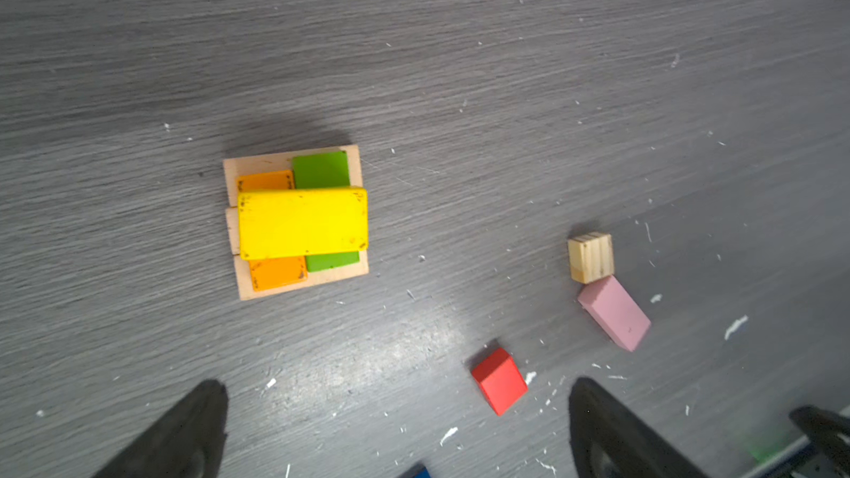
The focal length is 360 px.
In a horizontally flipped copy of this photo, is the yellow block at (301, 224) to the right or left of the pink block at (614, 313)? right
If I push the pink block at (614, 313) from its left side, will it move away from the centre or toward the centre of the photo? away from the centre
